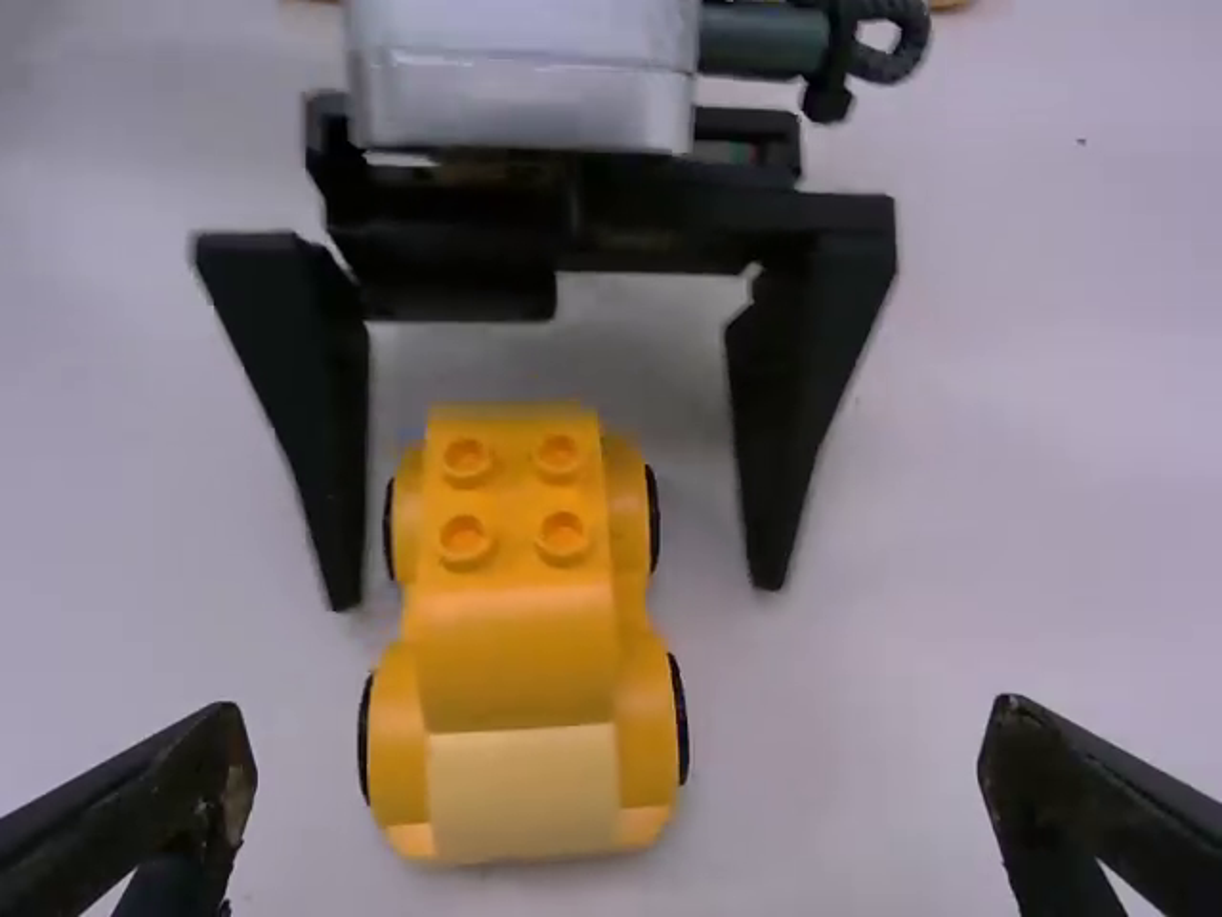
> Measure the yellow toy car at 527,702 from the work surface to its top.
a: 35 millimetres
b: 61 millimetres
b: 61 millimetres
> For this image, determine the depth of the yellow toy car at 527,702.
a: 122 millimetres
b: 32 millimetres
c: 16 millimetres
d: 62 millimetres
a: 122 millimetres
